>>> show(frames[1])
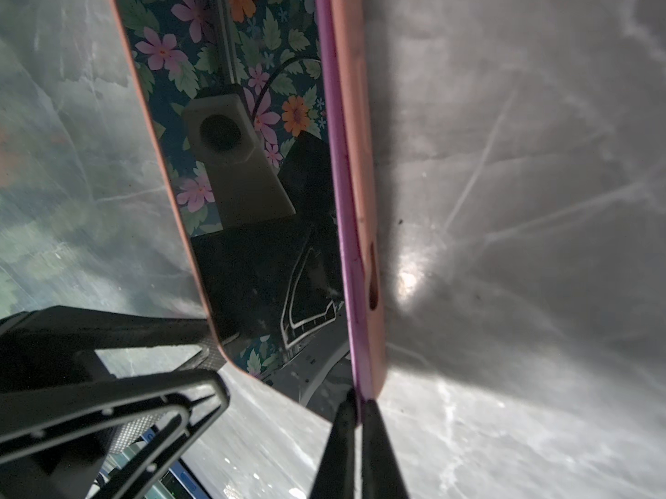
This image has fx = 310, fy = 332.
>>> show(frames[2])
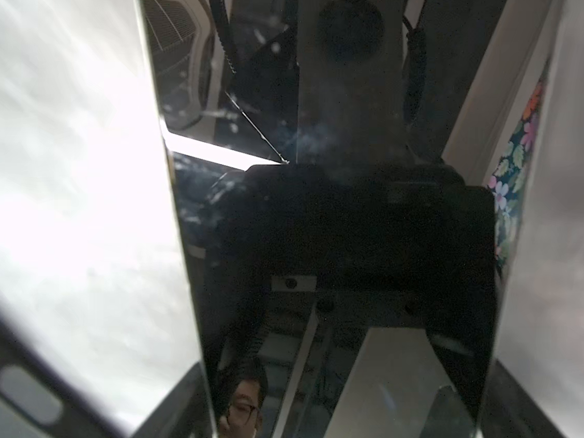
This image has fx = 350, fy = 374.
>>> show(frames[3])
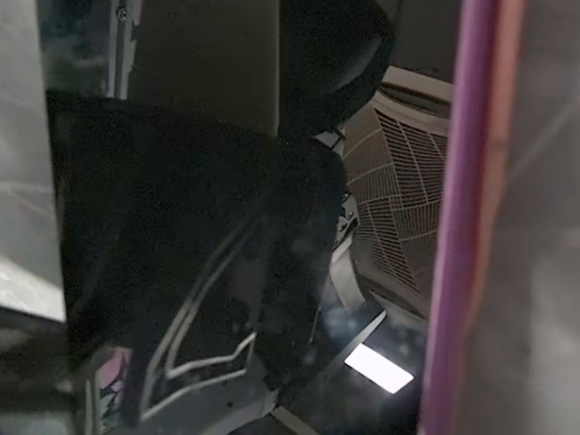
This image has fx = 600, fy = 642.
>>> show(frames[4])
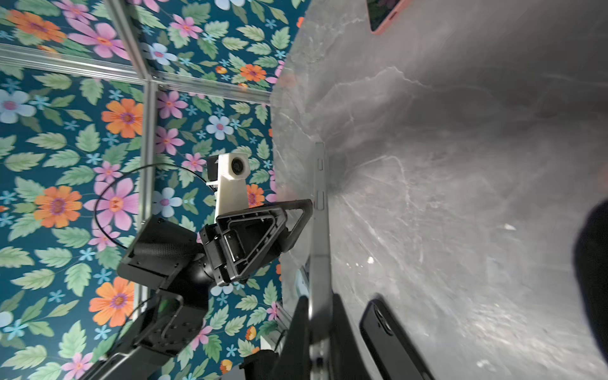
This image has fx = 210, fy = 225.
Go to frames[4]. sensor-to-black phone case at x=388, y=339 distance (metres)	0.277
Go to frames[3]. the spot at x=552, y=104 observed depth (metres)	0.065
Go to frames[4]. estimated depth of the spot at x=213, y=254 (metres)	0.211
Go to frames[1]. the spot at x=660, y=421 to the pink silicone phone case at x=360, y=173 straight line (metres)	0.086
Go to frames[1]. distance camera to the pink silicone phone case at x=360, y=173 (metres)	0.069
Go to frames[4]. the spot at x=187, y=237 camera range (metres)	0.278
